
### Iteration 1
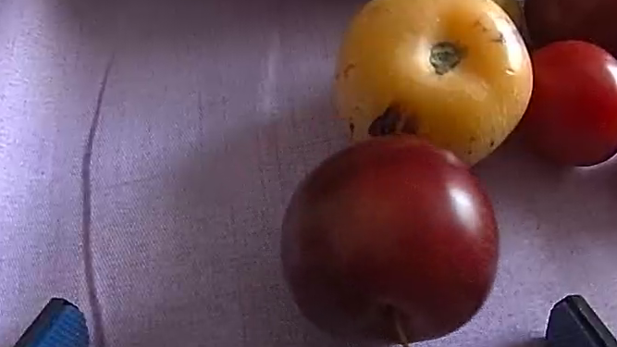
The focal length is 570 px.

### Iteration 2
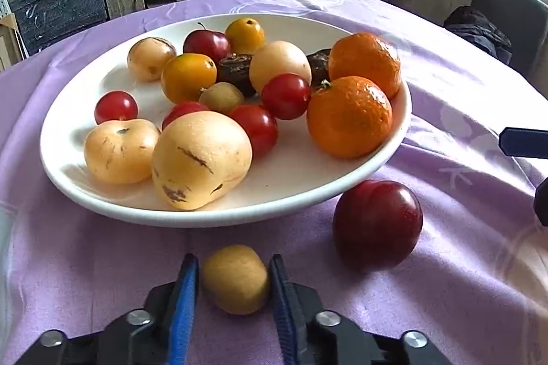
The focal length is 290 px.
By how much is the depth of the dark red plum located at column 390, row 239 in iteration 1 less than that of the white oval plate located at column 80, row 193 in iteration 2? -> 3.0 cm
